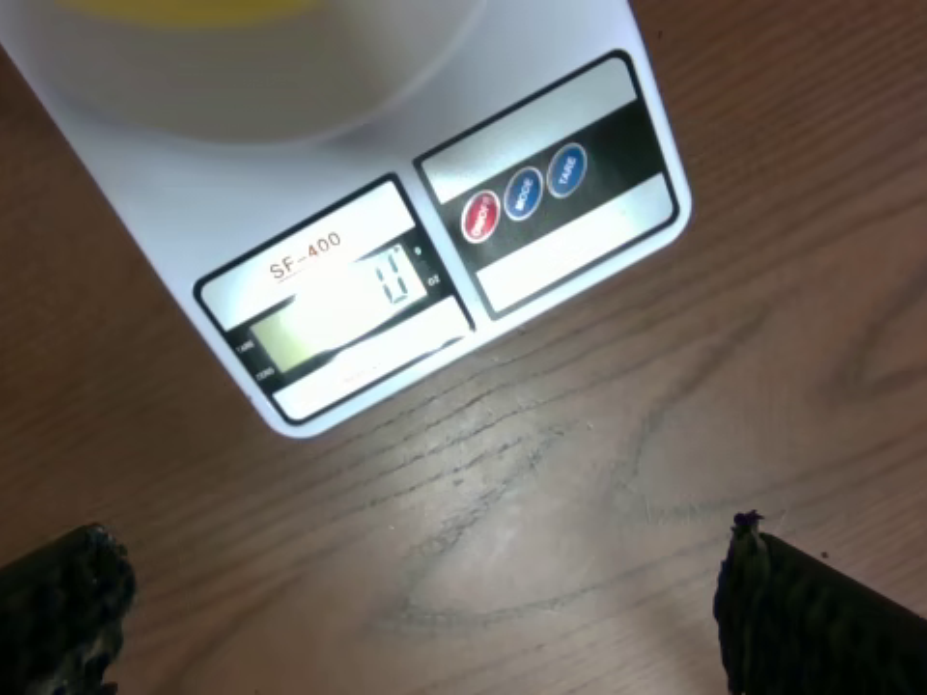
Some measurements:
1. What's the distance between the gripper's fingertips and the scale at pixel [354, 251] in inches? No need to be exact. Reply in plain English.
Straight-line range from the fingertips to the scale: 4 inches.
